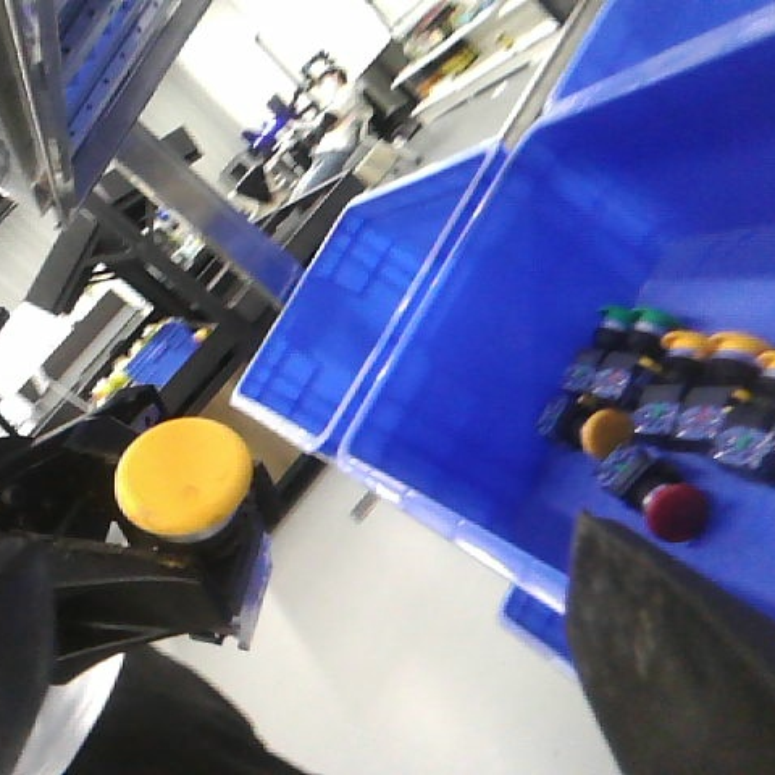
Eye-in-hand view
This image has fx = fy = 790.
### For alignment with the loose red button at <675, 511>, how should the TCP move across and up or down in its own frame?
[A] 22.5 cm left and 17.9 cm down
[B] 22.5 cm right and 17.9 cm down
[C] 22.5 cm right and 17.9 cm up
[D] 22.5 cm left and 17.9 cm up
B

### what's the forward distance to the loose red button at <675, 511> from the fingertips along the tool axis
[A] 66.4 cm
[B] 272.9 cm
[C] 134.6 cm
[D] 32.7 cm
D

